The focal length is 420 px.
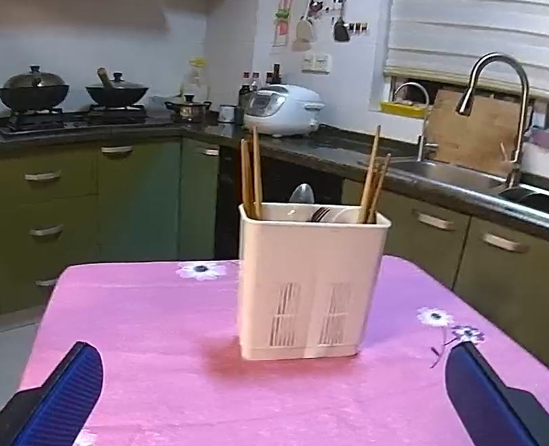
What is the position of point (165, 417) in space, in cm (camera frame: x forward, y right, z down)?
(33.0, -9.5, 17.0)

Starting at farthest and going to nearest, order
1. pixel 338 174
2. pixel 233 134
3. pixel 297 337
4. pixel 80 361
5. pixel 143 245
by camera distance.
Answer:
1. pixel 143 245
2. pixel 233 134
3. pixel 338 174
4. pixel 297 337
5. pixel 80 361

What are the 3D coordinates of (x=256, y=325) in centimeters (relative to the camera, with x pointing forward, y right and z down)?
(40.9, -1.8, 10.2)

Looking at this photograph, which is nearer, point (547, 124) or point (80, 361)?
point (80, 361)

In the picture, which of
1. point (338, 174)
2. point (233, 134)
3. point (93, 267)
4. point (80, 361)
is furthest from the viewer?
point (233, 134)

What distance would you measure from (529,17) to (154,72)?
187.2 centimetres

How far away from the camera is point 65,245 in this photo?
154.8 cm

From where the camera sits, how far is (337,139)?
181.9cm

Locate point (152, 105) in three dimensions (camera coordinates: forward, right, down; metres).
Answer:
(2.183, -0.674, -0.652)

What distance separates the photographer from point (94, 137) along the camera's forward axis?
1.51 meters

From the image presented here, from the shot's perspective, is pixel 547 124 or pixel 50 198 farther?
pixel 50 198

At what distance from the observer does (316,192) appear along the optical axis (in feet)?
4.25

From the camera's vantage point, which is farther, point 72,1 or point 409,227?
point 72,1

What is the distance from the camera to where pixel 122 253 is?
1.75 meters

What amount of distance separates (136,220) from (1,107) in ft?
2.90

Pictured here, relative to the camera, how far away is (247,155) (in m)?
0.41

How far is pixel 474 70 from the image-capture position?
1.12 metres

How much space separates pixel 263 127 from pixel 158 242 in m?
0.73

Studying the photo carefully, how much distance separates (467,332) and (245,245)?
0.33m

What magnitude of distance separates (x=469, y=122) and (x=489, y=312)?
0.78 meters

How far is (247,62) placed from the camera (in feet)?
6.83

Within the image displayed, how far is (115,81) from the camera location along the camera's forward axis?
175.3 centimetres

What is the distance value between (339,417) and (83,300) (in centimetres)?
35.0
